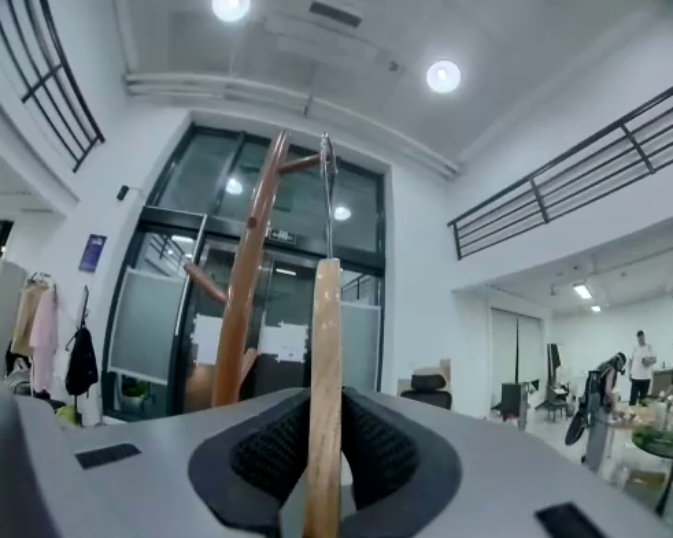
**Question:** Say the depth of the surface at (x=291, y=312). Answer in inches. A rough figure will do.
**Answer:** 103 inches.

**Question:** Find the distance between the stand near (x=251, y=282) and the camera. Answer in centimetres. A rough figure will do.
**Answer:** The camera is 26 centimetres from the stand near (x=251, y=282).

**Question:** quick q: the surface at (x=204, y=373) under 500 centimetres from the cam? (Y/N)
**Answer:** Y

